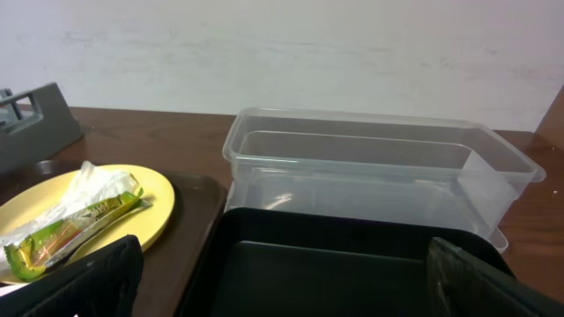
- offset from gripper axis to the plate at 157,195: Left 15 cm, then down 12 cm
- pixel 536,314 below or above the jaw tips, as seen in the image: Below
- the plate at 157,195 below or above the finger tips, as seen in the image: Above
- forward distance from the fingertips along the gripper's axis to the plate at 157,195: 23 cm
